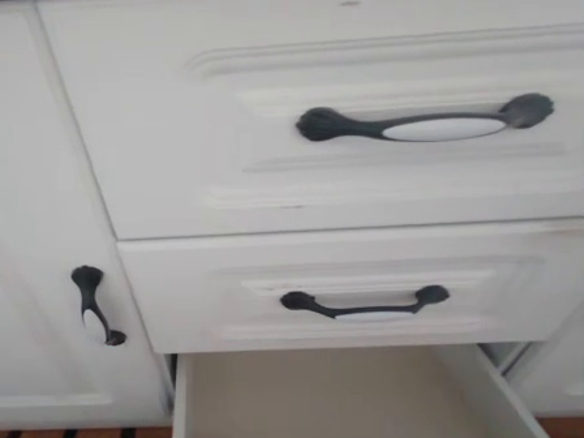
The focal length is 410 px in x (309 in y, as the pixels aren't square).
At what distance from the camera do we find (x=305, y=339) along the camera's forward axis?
0.442 m

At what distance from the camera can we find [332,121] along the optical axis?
22.8 centimetres

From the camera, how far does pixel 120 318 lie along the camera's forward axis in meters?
0.361

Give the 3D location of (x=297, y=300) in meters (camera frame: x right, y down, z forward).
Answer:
(0.002, 0.092, 0.355)

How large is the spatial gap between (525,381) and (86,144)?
0.601 meters

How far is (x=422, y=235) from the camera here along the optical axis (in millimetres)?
329

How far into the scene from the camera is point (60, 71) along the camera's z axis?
0.190m

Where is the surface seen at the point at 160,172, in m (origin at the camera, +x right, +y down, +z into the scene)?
(-0.086, -0.040, 0.252)

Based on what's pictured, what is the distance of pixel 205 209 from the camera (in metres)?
0.278

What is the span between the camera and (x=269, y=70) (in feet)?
0.700

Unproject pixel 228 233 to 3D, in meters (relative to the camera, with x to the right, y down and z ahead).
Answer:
(-0.049, 0.015, 0.303)

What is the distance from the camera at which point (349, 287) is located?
369 mm

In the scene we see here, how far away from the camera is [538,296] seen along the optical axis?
1.370 ft

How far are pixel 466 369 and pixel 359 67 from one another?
51.5cm

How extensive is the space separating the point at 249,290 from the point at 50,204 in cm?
19.3

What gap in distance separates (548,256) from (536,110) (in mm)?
180
